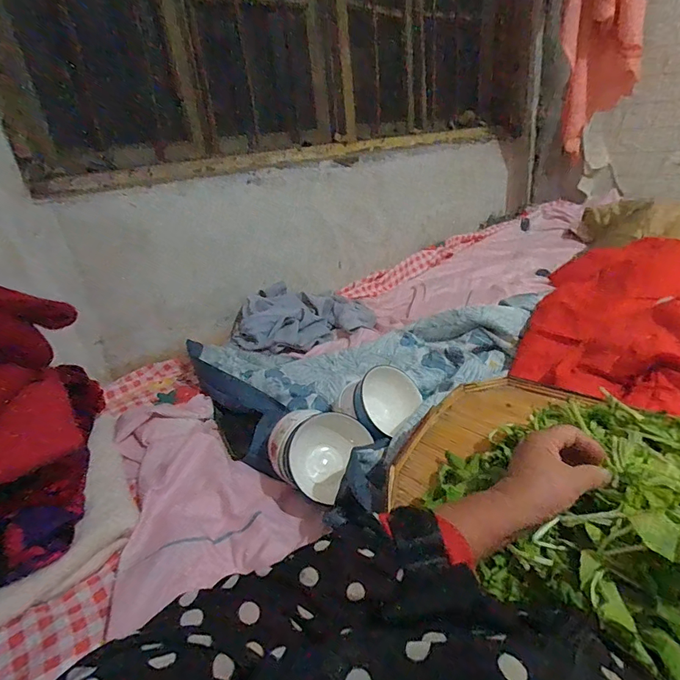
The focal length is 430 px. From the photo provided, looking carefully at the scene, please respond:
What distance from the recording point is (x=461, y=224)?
160.1 centimetres

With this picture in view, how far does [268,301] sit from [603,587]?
90.7 cm

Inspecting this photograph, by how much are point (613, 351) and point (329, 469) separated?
493 mm

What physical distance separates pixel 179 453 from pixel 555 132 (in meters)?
1.819

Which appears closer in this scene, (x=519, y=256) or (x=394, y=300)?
(x=394, y=300)

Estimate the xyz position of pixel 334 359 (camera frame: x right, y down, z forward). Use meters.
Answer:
(-0.013, 0.043, 0.952)

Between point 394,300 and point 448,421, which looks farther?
point 394,300

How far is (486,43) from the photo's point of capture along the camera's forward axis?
1532 mm

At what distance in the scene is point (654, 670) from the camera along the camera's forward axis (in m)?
0.293

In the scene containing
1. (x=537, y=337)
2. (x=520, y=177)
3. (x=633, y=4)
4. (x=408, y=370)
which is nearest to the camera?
(x=537, y=337)

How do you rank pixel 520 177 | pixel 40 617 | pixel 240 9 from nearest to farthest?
1. pixel 40 617
2. pixel 240 9
3. pixel 520 177

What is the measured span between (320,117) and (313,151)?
102 mm

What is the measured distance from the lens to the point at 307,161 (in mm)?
1219

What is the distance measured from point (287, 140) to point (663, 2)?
4.103ft

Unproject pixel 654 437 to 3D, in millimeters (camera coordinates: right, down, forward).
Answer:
(345, 107, 468)

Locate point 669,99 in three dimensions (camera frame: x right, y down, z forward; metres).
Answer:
(1.078, -0.788, 1.393)

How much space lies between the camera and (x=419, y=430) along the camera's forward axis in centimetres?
55.3

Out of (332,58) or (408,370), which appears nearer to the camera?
(408,370)

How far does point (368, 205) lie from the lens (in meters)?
1.317

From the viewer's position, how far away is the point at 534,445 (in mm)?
382

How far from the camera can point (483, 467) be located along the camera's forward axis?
469mm

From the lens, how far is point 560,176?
1.746m

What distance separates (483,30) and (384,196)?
763 millimetres
